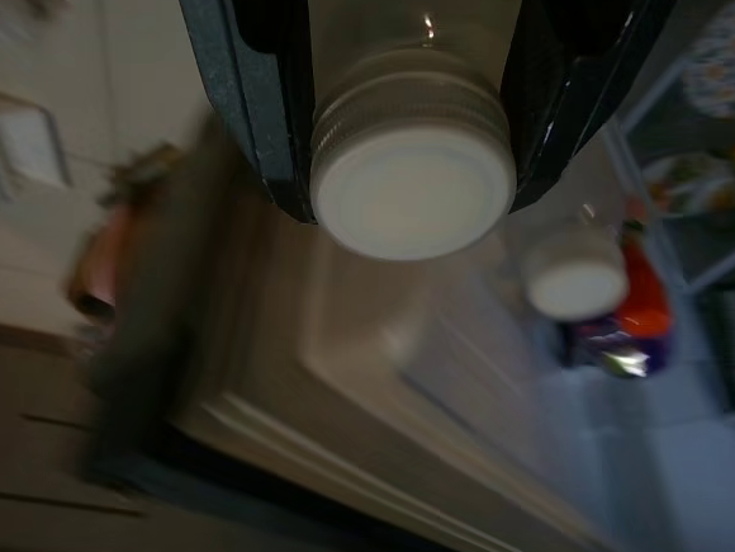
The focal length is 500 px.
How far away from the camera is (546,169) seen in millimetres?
83

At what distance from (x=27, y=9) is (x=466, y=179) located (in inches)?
46.87

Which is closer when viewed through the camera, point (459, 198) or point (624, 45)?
point (624, 45)

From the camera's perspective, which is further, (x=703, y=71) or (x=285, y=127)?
(x=703, y=71)

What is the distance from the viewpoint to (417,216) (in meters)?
0.091

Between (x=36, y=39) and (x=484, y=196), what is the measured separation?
1.230 meters

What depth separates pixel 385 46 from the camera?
0.275 feet

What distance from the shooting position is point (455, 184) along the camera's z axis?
0.083 metres

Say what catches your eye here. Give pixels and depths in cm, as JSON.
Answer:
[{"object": "white-capped bottle", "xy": [412, 183], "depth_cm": 8.4}]

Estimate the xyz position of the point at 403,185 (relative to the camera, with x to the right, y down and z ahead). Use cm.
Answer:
(0.6, -1.5, 8.4)

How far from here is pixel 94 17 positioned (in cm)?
95.0

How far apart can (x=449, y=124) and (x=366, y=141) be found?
1.3 centimetres

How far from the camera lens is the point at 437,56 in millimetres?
80

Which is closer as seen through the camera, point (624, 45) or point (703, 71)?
point (624, 45)

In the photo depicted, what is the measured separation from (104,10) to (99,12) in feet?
0.037

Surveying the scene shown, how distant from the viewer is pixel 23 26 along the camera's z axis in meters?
0.970

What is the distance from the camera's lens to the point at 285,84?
2.65 inches

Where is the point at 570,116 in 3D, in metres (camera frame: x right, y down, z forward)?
(0.029, -0.023, 0.072)
